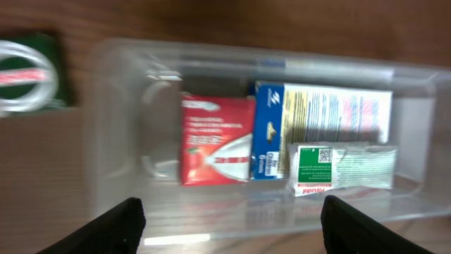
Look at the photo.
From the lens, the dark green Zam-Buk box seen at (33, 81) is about 18.8 cm away.
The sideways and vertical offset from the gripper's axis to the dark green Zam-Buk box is 16.0 cm left and 2.4 cm up.
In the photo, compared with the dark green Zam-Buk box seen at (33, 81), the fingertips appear lower.
